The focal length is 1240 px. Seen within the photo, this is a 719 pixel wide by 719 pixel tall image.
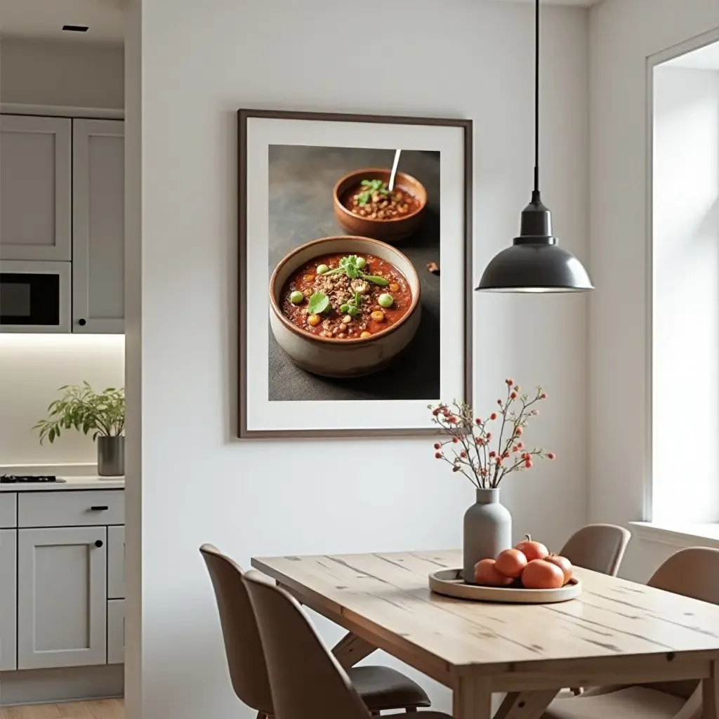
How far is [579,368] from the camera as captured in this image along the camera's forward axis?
183 inches

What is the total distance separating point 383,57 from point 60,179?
1726 mm

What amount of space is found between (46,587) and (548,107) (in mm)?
2819

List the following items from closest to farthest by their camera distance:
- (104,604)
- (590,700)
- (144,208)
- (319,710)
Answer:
(319,710), (590,700), (144,208), (104,604)

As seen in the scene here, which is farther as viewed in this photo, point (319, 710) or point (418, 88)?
point (418, 88)

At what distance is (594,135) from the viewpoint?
462 centimetres

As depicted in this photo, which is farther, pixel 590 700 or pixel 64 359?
pixel 64 359

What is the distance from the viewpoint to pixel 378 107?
14.5 feet

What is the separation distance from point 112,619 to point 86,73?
239 centimetres

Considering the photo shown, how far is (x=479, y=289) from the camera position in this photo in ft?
10.7

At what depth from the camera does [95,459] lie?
579 centimetres

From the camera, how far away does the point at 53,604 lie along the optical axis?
5.19 meters

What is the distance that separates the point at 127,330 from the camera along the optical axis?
4.46 m

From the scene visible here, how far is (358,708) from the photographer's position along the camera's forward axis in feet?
8.07

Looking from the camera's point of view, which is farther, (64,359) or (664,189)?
(64,359)

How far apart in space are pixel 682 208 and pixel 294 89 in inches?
55.2

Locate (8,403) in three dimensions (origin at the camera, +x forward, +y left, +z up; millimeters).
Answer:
(5711, 1617, -202)

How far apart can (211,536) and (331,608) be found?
1294 mm

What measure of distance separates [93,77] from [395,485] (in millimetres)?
2410

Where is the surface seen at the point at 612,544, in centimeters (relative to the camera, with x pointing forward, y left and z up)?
(374, -76, -56)

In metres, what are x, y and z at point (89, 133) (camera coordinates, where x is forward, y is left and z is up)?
(5.42, 1.18, 0.99)

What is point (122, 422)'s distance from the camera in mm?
5574

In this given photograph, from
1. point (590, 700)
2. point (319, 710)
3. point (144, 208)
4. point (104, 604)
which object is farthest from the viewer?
point (104, 604)
